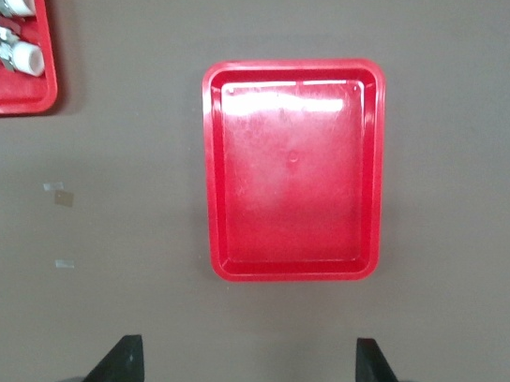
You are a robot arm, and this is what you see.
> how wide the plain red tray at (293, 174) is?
It's about 26.2 cm across.
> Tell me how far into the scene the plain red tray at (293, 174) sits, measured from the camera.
Depth: 57.2 cm.
